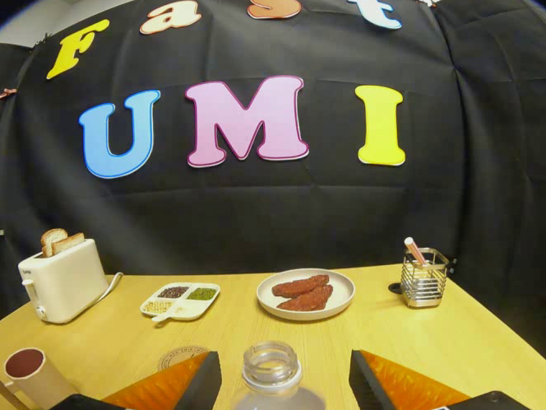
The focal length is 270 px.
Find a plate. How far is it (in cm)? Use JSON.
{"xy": [340, 282], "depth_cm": 58.1}
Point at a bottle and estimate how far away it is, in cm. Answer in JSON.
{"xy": [278, 408], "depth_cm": 13.3}
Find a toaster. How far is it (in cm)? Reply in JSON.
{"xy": [62, 278], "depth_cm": 42.2}
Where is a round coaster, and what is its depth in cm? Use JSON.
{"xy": [182, 352], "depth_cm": 36.3}
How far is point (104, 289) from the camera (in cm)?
57.5
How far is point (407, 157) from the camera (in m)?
0.742
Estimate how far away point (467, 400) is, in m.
0.068
